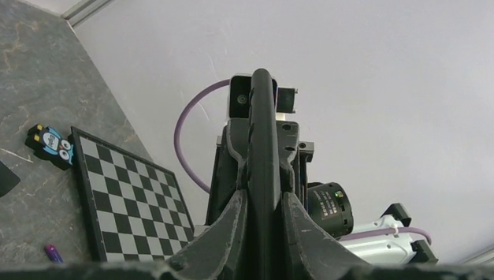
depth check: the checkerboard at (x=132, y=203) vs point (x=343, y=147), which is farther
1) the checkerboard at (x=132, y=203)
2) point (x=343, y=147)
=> 2) point (x=343, y=147)
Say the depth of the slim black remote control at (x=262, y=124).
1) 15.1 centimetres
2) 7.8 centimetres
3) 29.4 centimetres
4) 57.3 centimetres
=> 1) 15.1 centimetres
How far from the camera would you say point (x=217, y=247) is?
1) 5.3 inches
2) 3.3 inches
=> 2) 3.3 inches
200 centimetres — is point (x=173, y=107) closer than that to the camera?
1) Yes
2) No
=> 1) Yes
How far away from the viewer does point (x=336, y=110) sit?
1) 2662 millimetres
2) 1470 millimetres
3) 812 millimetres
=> 3) 812 millimetres
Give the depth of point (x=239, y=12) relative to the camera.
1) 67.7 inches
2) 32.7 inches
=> 2) 32.7 inches
